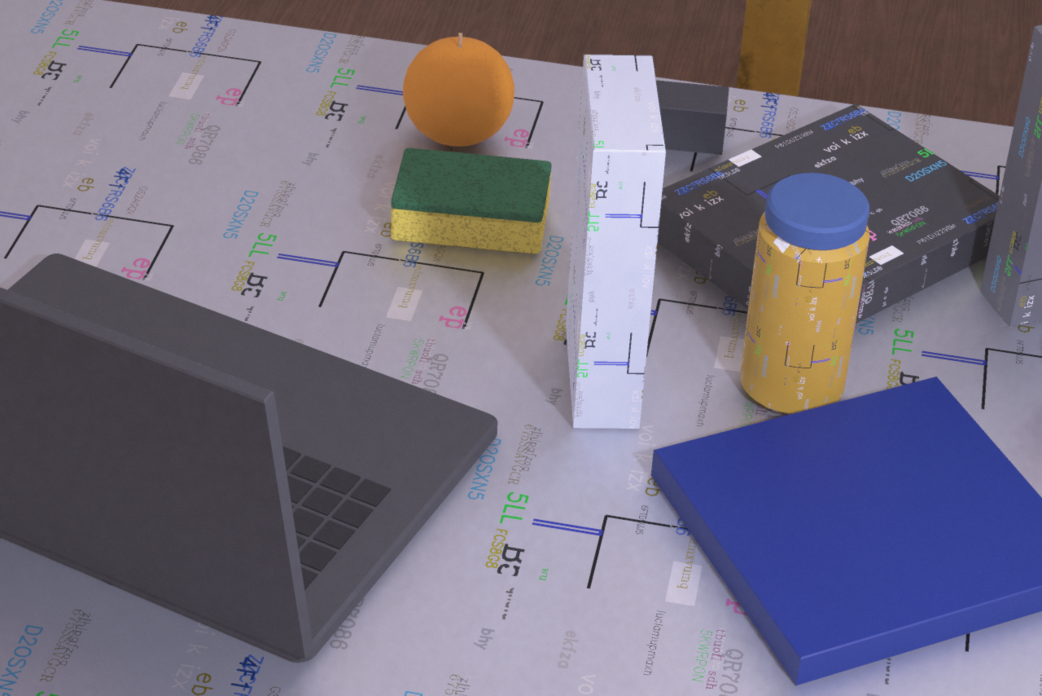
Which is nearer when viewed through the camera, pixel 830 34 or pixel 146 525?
pixel 146 525

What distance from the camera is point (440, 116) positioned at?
1.527m

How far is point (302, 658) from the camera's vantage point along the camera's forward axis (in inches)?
47.03

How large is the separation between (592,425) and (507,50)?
6.661 feet

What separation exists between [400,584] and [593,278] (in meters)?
0.195

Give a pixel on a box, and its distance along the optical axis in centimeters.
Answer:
[858, 147], 152.9 centimeters

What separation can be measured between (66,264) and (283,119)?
0.715 ft

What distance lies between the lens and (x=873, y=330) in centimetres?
143.0

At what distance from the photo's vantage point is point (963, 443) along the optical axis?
1.320 metres

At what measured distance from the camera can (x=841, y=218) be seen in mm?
1288

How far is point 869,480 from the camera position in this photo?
129.3 cm

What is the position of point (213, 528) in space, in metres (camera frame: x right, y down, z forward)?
(-0.149, 0.087, 1.146)

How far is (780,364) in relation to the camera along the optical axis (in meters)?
1.338

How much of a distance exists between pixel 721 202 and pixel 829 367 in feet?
0.576

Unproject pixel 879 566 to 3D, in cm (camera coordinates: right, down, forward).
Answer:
(18.8, 11.4, 124.1)

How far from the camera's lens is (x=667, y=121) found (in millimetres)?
1559

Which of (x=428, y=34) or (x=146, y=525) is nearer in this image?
(x=146, y=525)

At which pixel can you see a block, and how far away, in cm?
(693, 116), 155.4 cm

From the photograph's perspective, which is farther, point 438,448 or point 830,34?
point 830,34
